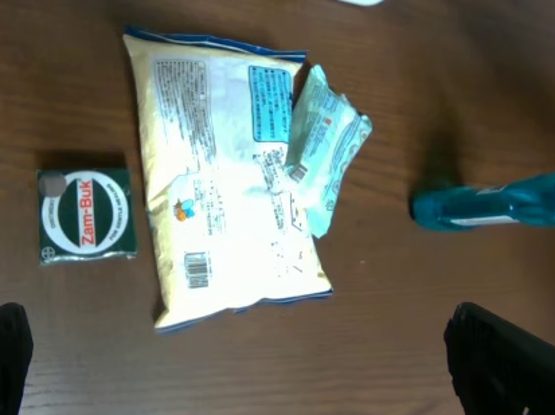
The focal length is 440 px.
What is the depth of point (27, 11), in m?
0.325
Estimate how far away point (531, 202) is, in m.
0.324
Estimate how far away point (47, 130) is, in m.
0.316
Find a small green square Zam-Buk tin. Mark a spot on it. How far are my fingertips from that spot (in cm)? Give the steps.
Where the fingertips would meet: at (230, 329), depth ≈ 9.5 cm
Small green square Zam-Buk tin: at (86, 195), depth ≈ 29.4 cm
Forward = object depth - fingertip depth = 29.4 - 9.5 = 19.9 cm
Right of the fingertips ≈ -9.9 cm
Down from the fingertips ≈ -2.0 cm
Straight-line distance = √(forward² + right² + down²) = √(19.9² + (-9.9)² + (-2.0)²) = 22.3 cm
